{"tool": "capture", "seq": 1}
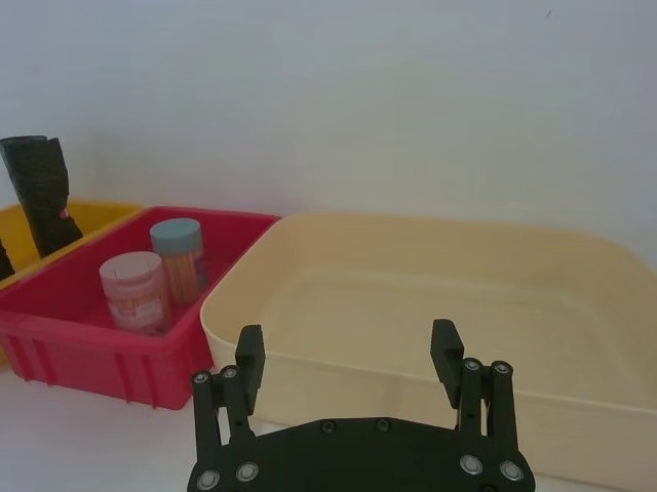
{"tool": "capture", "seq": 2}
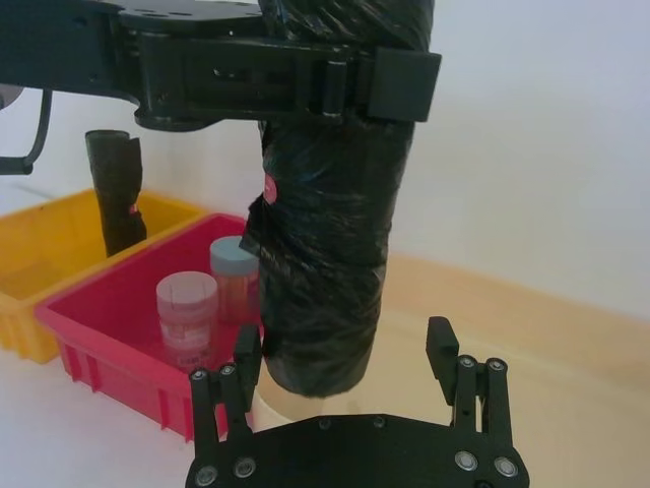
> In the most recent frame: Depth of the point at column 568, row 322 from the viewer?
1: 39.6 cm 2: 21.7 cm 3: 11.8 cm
1
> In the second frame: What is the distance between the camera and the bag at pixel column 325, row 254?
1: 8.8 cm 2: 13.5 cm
2
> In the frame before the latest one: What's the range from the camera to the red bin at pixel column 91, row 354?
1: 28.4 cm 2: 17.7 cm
1
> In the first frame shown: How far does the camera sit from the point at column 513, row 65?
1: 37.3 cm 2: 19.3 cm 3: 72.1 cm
1
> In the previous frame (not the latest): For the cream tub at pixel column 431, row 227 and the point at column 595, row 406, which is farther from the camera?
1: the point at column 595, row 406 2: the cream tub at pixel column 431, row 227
2
